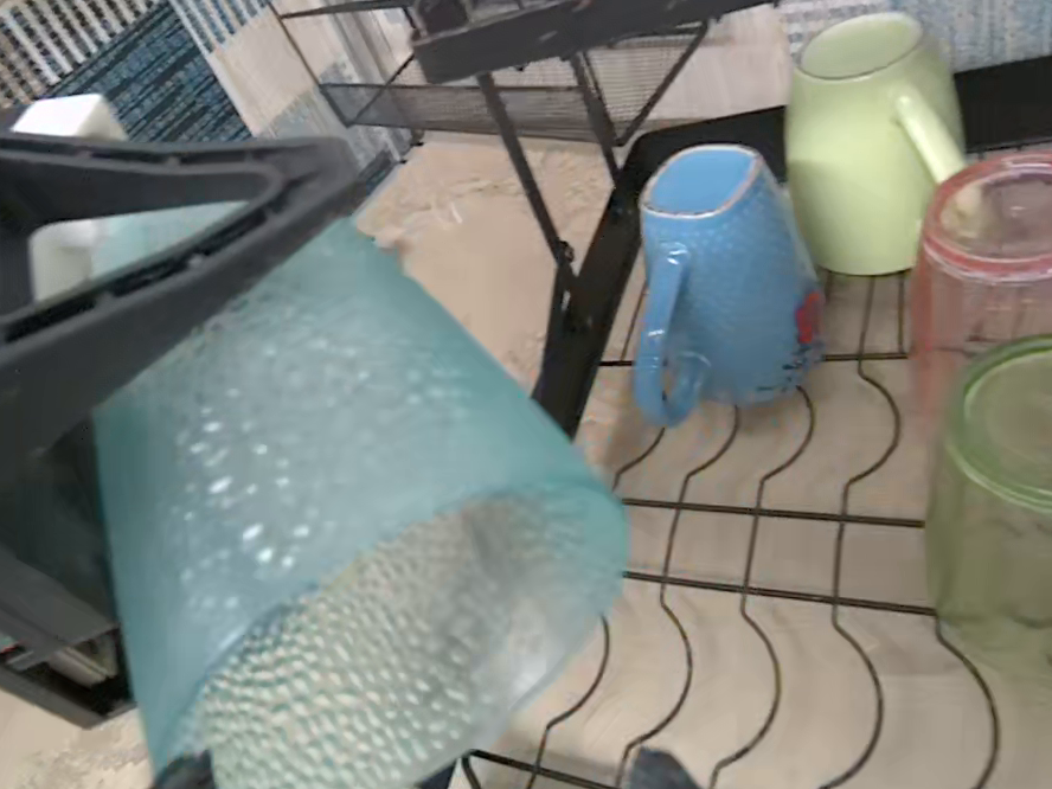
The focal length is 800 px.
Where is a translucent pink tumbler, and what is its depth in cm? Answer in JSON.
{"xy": [1028, 229], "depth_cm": 29.8}
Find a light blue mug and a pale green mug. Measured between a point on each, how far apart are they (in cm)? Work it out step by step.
Light blue mug: pixel (729, 342), depth: about 38.9 cm
Pale green mug: pixel (871, 96), depth: about 37.6 cm
Difference in the image plane: about 12.5 cm
Depth difference = 38.9 - 37.6 = 1.3 cm
Straight-line distance = sqrt(difference in the image plane^2 + depth difference^2) = sqrt(12.5^2 + 1.3^2) = 12.6 cm
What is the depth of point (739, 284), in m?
0.37
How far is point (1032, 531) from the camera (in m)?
0.24
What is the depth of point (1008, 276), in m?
0.29
